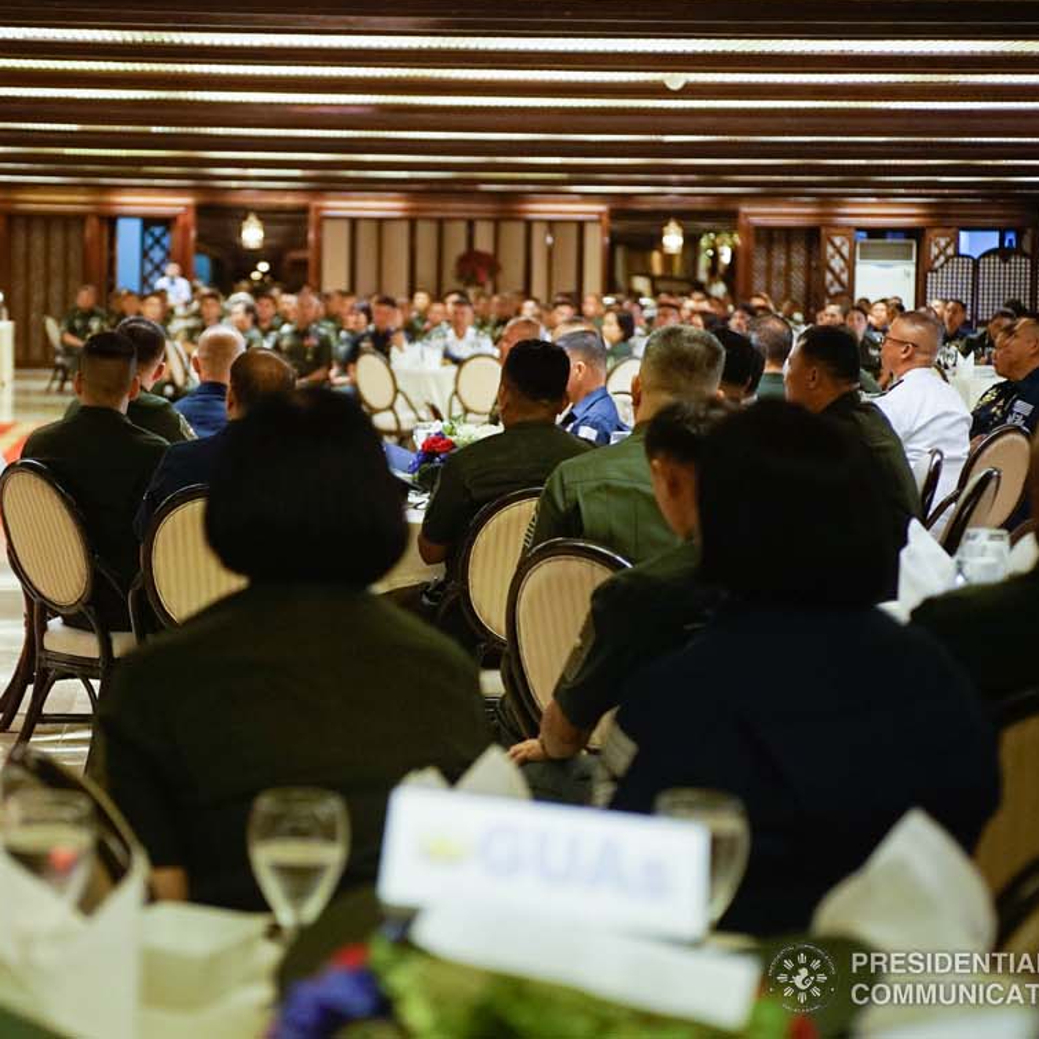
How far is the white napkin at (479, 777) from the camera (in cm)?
176.4
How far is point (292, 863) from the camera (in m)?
1.60
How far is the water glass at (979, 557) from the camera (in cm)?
383.8
